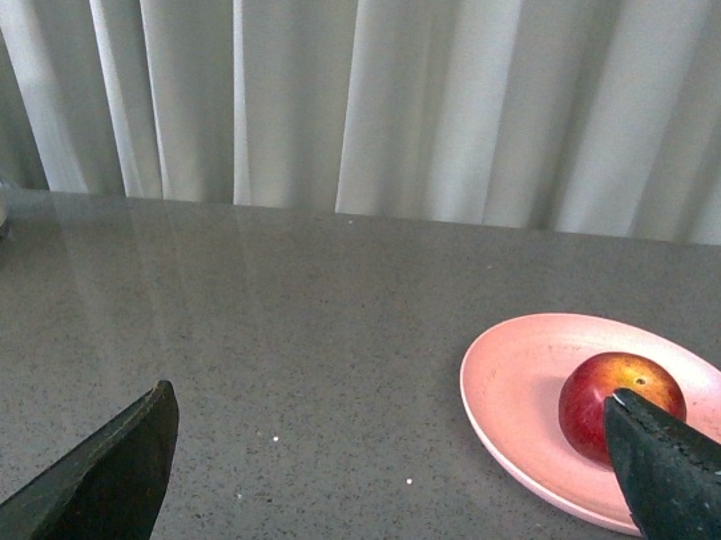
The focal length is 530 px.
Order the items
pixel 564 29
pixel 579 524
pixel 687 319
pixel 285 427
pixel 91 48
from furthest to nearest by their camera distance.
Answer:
pixel 91 48, pixel 564 29, pixel 687 319, pixel 285 427, pixel 579 524

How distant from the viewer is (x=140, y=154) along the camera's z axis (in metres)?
0.751

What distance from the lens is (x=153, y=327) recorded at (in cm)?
51.9

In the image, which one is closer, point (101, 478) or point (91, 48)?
point (101, 478)

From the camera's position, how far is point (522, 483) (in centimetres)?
34.9

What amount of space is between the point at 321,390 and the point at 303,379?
21 mm

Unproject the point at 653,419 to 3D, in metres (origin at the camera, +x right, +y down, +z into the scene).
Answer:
(0.048, 0.025, 0.088)

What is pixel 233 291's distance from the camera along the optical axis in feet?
1.905

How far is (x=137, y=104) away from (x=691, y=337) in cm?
71.6

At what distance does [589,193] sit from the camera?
71.4 centimetres

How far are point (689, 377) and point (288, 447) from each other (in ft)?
1.125

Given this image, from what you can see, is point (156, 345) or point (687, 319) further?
point (687, 319)

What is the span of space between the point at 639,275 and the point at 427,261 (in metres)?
0.250

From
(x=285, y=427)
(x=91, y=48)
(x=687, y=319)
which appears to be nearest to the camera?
(x=285, y=427)

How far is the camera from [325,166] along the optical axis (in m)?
0.757

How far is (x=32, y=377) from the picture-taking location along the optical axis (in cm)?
45.0

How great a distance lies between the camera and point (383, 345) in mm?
506

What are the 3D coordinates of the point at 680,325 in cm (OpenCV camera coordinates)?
(32.8, 5.7, 55.3)

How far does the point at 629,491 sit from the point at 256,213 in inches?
28.19

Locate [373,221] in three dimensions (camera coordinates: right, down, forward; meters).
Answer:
(0.017, -0.068, 0.757)

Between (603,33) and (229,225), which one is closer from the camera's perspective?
(603,33)

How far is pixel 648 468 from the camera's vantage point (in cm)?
8.7

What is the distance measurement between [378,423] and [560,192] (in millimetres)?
470
